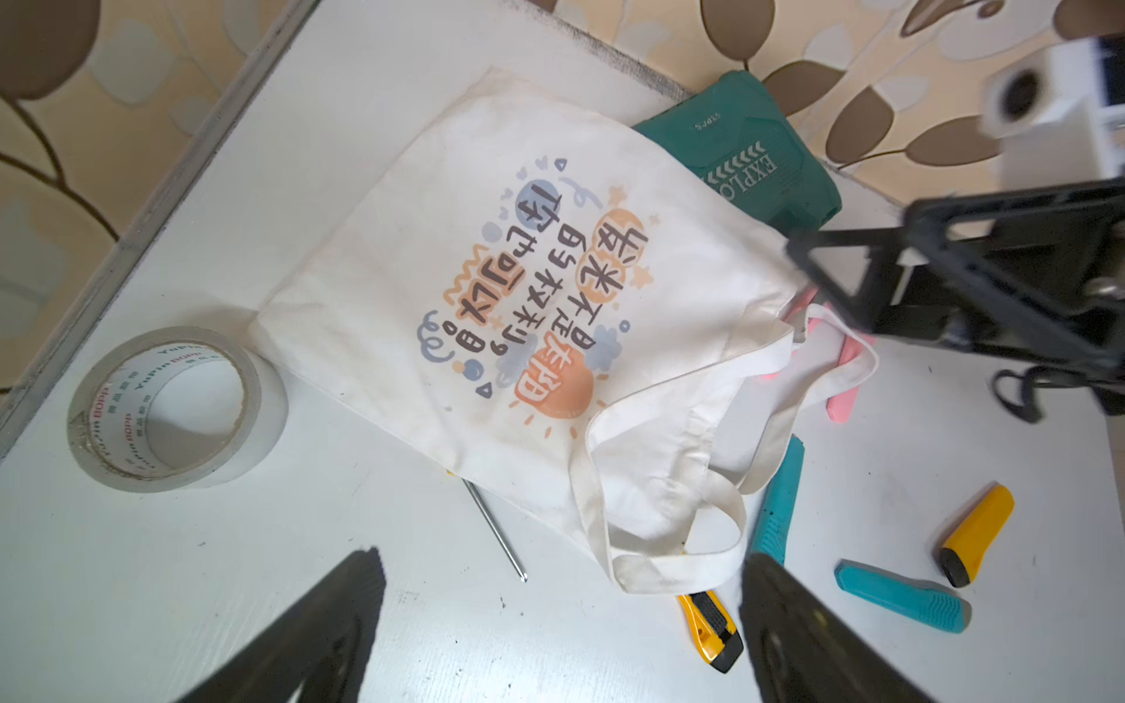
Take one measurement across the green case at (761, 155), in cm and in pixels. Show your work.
Actual size ≈ 19.7 cm
Edges: (689, 99), (836, 212)
Apparent size = √((836 - 689)² + (212 - 99)²) = 185 px
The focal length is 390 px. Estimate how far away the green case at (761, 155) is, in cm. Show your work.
Depth = focal length · actual size / apparent size = 390 · 19.7 / 185 = 41.5 cm
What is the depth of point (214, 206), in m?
0.31
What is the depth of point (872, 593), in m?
0.38
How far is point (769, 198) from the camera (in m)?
0.41
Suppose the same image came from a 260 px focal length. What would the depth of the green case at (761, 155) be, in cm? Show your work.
Depth = focal length · actual size / apparent size = 260 · 19.7 / 185 = 27.7 cm
